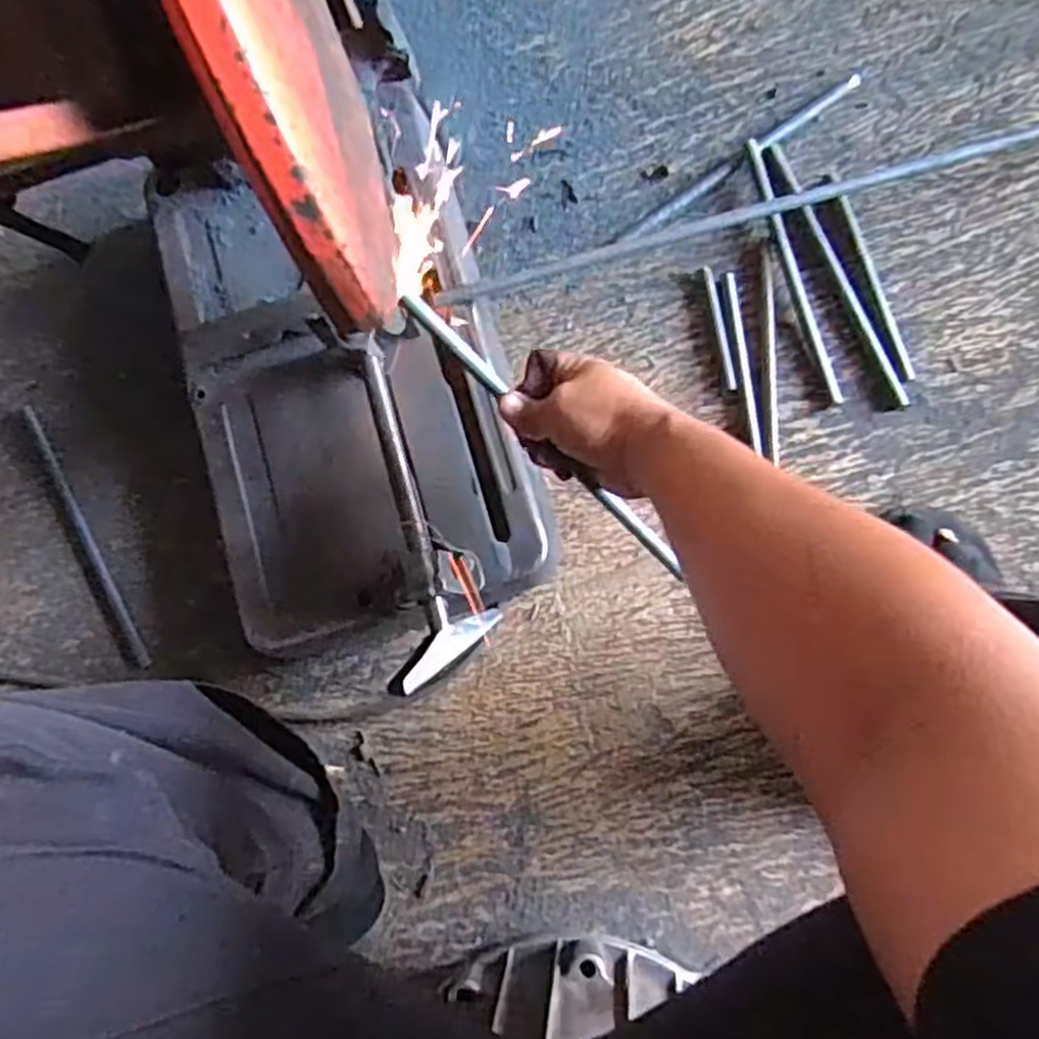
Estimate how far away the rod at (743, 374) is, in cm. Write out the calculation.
Opposite edges: (727, 272), (757, 454)
True size ≈ 15.7 cm
Size in pixels = √((757 - 727)² + (454 - 272)²) = 184 px
Focal length ≈ 790 px
Distance = focal length · true size / size in pixels = 790 · 15.7 / 184 = 67.4 cm
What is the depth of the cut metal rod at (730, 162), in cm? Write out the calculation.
Opposite edges: (629, 238), (862, 75)
True size ≈ 25.2 cm
Size in pixels = √((862 - 629)² + (238 - 75)²) = 284 px
Distance = focal length · true size / size in pixels = 790 · 25.2 / 284 = 70.1 cm
